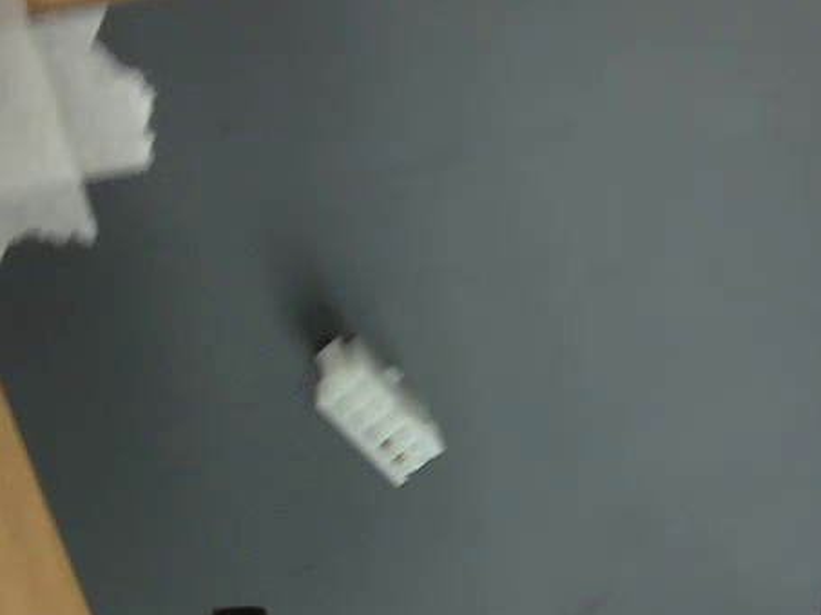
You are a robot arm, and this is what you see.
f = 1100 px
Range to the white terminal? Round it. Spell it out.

twenty-one centimetres

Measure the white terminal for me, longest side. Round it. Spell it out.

three centimetres

